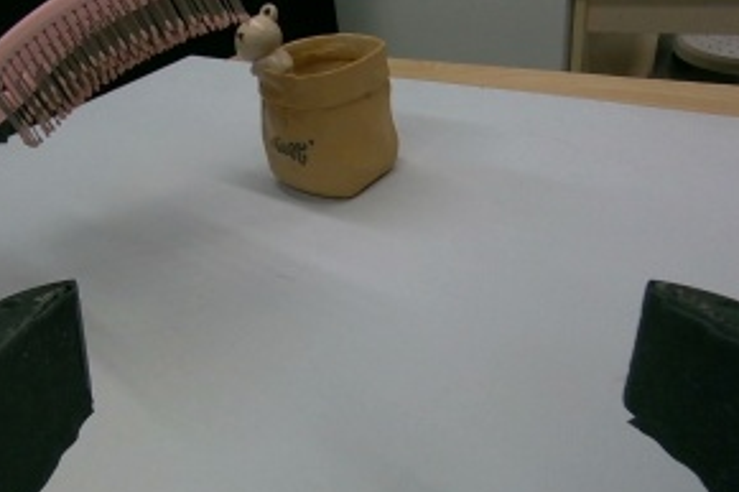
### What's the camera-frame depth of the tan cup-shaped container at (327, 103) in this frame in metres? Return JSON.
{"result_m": 0.296}

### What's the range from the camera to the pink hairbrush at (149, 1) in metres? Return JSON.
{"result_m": 0.226}

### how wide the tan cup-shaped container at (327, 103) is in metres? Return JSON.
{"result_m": 0.074}

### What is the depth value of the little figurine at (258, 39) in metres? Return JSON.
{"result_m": 0.305}

